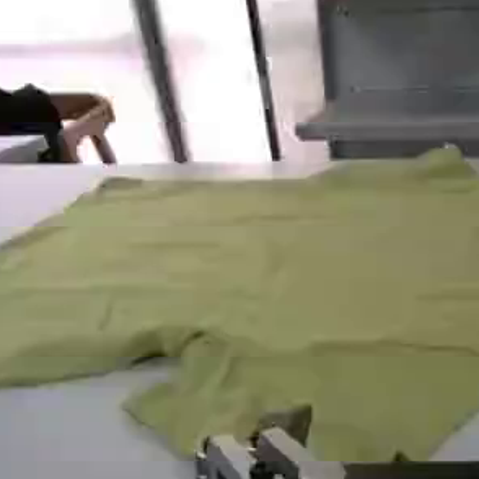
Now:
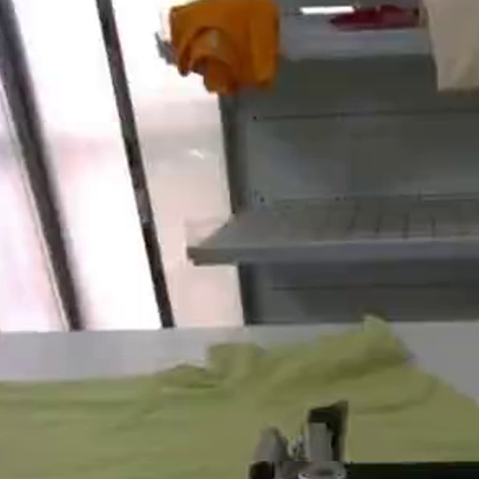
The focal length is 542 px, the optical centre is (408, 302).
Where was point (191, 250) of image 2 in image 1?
[298, 127]
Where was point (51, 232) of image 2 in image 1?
[170, 120]
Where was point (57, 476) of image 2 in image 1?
[271, 214]
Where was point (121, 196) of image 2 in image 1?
[228, 88]
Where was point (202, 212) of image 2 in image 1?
[298, 103]
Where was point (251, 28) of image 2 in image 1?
out of view
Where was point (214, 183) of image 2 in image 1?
[308, 76]
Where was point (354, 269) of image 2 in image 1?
hidden
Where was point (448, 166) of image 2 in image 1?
out of view
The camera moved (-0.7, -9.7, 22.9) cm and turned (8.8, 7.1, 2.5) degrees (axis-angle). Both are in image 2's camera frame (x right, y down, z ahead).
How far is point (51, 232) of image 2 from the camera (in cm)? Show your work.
Match in image 1: (170, 120)
Lens distortion: too large to triangulate
Estimated depth: about 167.6 cm
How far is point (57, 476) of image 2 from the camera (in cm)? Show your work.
Match in image 1: (271, 214)
Lens distortion: too large to triangulate
Estimated depth: about 30.8 cm
